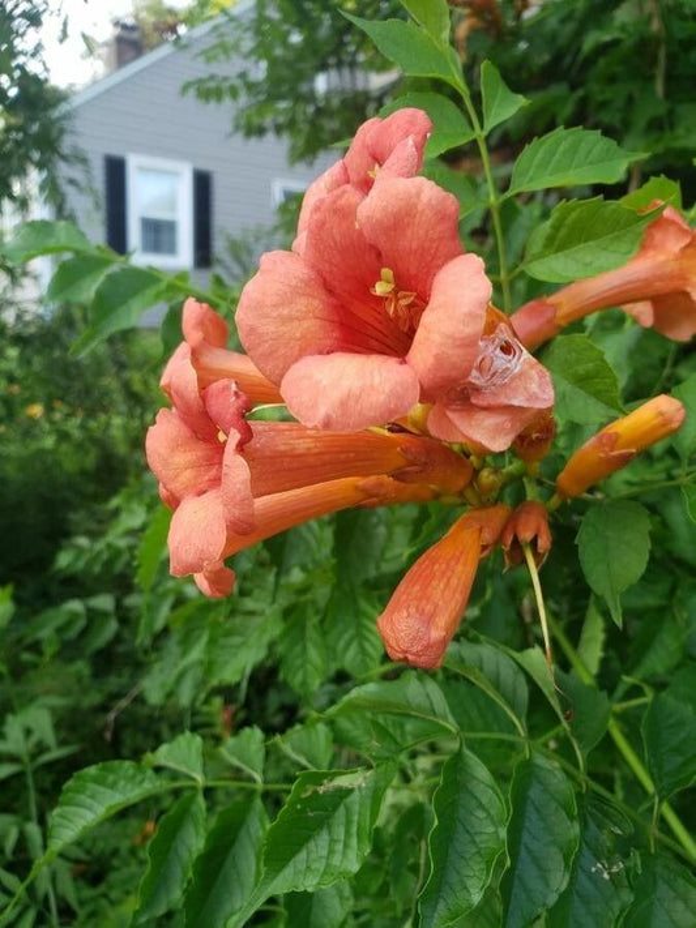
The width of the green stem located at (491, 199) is 0.1 inches.
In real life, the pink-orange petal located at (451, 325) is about 1.2 inches long.
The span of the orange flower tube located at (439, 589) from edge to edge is 0.6 inches.
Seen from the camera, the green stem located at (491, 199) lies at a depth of 13.6 inches.
